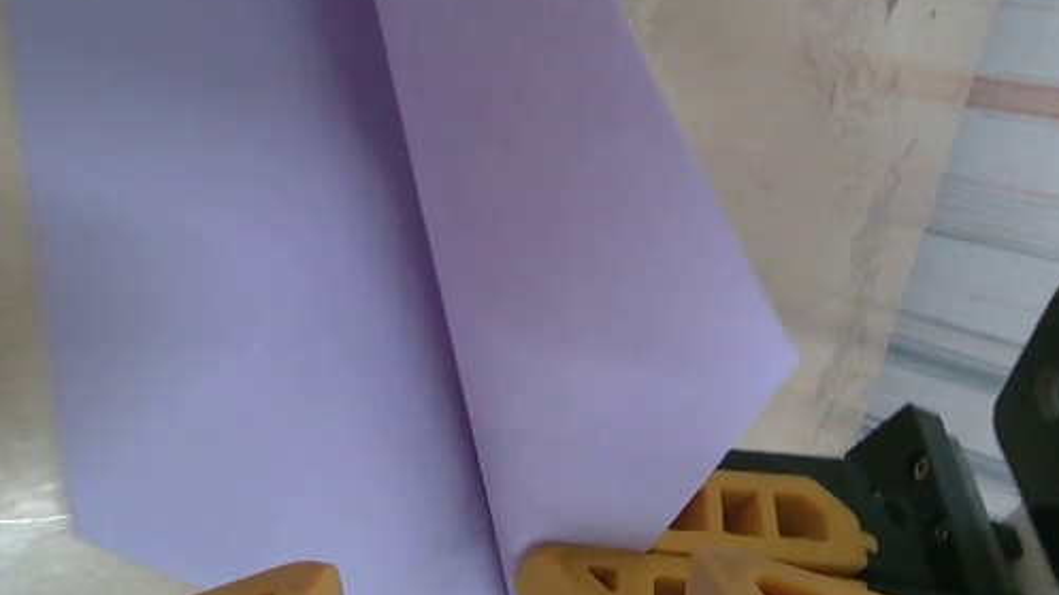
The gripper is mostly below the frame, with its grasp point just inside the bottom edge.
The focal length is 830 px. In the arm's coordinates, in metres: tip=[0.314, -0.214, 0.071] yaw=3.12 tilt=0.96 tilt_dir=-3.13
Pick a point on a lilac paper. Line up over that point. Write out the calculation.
Lilac paper: pixel (587, 453)
Going straight down, the gripper lands at: (201, 428)
Gap right in the picture ≈ 0.043 m
Gap up in the picture ≈ -0.012 m
Picture right, in the arm's axes = (cos(yaw), sin(yaw)) = (cos(3.12), sin(3.12)) = (-1.000, 0.022)
Picture up, in the arm's axes = (-sin(yaw), cos(yaw)) = (-0.022, -1.000)
Move = gap right · picture right + gap up · picture up = 0.043 · (-1.000, 0.022) + (-0.012) · (-0.022, -1.000) = (-0.043, 0.013) m
Goal = tip + move = (0.314, -0.214) + (-0.043, 0.013) = (0.271, -0.201) m
Distance to move = √((-0.043)² + 0.013²) = 0.045 m
Lined up to begin with (within 0.02 m)? 0.045 ≥ 0.02, so no
